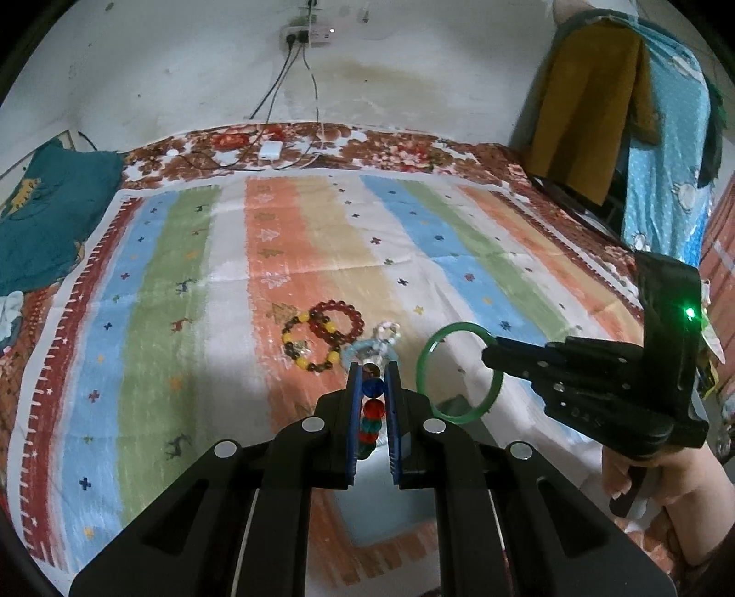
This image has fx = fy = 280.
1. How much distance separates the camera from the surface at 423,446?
About 0.073 m.
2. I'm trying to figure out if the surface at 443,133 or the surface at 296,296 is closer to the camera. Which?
The surface at 296,296.
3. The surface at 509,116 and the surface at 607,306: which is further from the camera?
The surface at 509,116.
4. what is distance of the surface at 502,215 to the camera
About 0.787 m.
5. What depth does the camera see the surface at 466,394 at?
About 0.311 m.
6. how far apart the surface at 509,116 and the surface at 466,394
About 1.437 m.
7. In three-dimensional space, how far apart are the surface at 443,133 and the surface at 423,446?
About 1.335 m.
